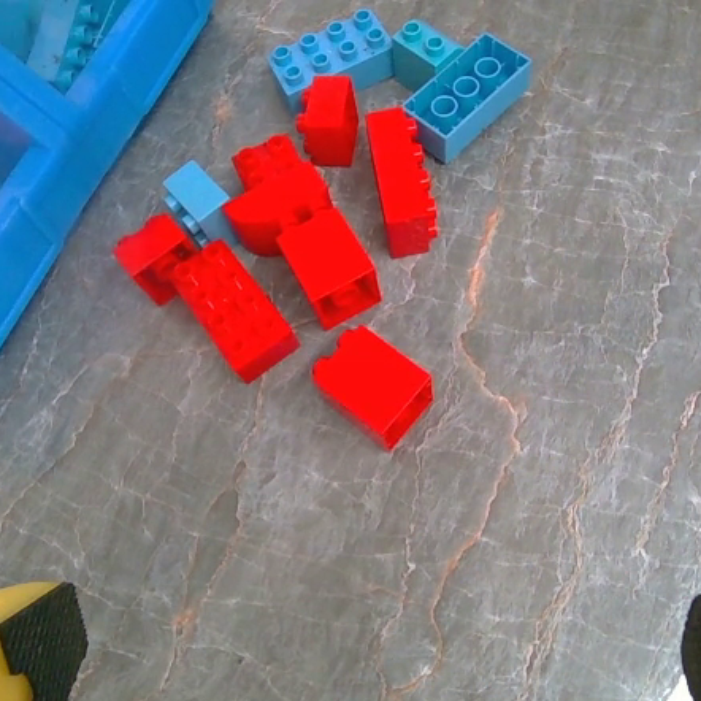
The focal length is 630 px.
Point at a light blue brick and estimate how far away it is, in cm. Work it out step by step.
Position in the image: (484, 80)
Edges: (445, 69), (493, 121)
Size in the image = √((493 − 445)² + (121 − 69)²) = 71 px
Actual size ≈ 3.6 cm
Depth = focal length × actual size ÷ size in the image = 630 × 3.6 ÷ 71 = 31.9 cm
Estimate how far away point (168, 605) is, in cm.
26.4
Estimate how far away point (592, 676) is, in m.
0.238
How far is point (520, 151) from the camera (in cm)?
32.0
